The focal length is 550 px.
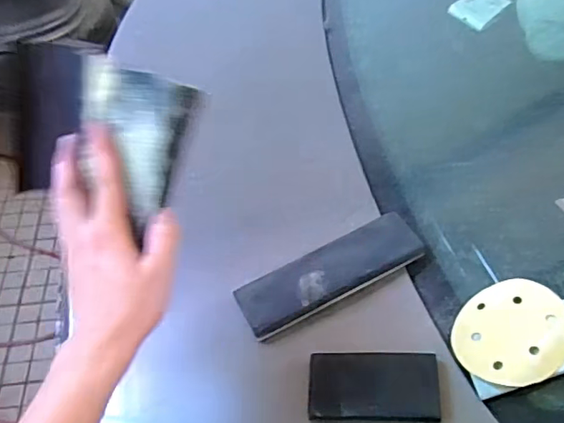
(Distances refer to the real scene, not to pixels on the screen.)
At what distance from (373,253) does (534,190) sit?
0.734ft

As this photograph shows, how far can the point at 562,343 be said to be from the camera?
558mm

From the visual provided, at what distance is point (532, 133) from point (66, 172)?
1.962ft

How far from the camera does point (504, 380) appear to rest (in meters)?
0.56

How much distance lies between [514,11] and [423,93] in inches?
17.93

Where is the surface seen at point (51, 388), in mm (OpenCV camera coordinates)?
(-174, 134, 417)

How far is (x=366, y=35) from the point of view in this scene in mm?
1077

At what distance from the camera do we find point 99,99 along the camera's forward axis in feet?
1.52

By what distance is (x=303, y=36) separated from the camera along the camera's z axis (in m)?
1.14

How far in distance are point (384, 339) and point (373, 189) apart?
0.24m

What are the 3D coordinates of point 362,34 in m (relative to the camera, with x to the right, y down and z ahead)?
(0.158, -0.344, 1.081)

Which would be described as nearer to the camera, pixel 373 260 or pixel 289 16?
pixel 373 260

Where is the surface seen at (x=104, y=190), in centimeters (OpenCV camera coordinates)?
(-14.4, -1.7, 45.7)

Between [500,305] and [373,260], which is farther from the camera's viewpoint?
[373,260]

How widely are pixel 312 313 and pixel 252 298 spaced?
0.251 feet

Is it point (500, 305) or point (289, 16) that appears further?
point (289, 16)

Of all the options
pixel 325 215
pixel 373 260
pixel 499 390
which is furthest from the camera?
pixel 325 215

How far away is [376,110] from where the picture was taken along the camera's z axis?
91.5 centimetres

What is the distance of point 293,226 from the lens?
2.633 ft

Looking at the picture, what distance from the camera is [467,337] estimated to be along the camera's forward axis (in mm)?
603

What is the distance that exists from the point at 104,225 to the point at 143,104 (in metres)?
0.10

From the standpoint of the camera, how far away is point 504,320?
59.3cm

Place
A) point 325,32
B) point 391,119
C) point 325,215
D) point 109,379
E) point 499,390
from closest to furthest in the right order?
point 109,379 → point 499,390 → point 325,215 → point 391,119 → point 325,32
